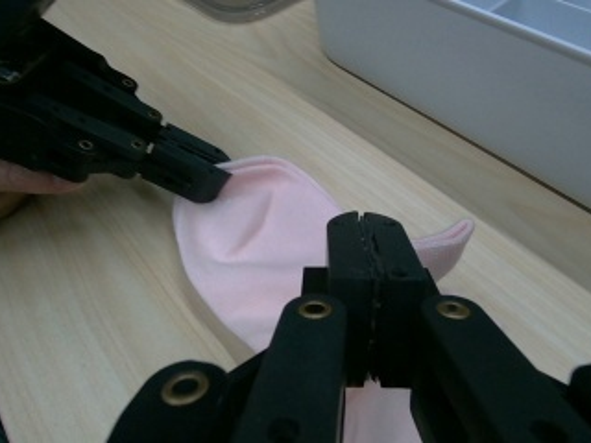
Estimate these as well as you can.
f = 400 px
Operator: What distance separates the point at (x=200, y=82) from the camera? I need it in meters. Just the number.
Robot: 0.30
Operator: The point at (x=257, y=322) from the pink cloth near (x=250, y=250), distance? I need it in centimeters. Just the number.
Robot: 4
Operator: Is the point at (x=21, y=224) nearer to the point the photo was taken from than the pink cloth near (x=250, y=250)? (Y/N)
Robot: N
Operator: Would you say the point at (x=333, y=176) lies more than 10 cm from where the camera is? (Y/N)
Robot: Y
